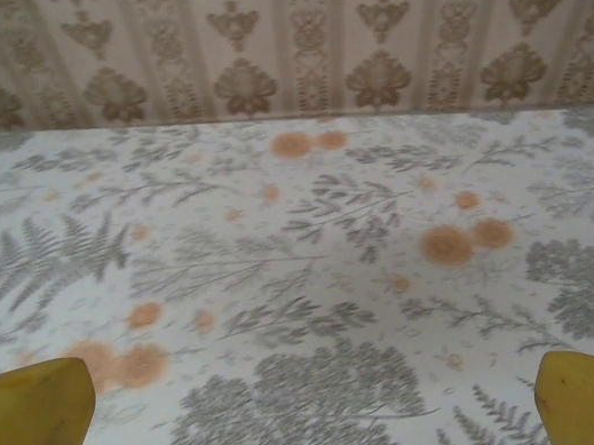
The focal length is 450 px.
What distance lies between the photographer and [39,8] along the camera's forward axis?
409 millimetres

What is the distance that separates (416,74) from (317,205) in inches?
7.39

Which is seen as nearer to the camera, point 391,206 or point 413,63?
point 391,206

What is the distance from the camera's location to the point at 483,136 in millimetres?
432

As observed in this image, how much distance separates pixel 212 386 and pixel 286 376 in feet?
0.161

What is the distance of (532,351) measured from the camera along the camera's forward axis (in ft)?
0.965

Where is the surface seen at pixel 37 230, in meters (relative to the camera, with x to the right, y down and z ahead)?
(-0.228, 0.007, 0.396)

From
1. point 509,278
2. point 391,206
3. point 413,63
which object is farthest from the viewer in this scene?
point 413,63

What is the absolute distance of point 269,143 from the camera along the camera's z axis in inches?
17.61

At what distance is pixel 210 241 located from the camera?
0.373 metres

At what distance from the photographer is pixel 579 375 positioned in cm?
8.0

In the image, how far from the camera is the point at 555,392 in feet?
0.289

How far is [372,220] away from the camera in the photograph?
1.233 feet

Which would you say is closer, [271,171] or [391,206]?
[391,206]

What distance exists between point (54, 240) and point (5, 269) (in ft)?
0.137

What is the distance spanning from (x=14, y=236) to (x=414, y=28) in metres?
0.412

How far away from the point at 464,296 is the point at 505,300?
0.095 ft

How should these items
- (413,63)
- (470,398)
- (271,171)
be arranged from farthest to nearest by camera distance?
1. (413,63)
2. (271,171)
3. (470,398)

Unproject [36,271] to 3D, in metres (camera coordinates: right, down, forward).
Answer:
(-0.211, 0.040, 0.367)

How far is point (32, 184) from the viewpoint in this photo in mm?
434

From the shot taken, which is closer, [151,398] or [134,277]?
[151,398]

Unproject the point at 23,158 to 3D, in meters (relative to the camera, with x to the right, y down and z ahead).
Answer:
(-0.282, -0.066, 0.461)

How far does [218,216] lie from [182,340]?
0.373 feet
